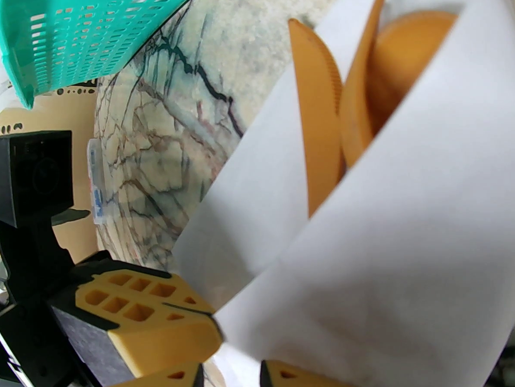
Q: Say left or right: where is the gripper relative to the knife located at (x=317, y=112) in the picture?
A: Left.
Q: is the knife located at (x=317, y=112) down or up from the napkin located at (x=375, y=250) in the photo? one word answer
A: Up.
Q: Is the robot's gripper left of the napkin located at (x=375, y=250) in this frame?
A: Yes.
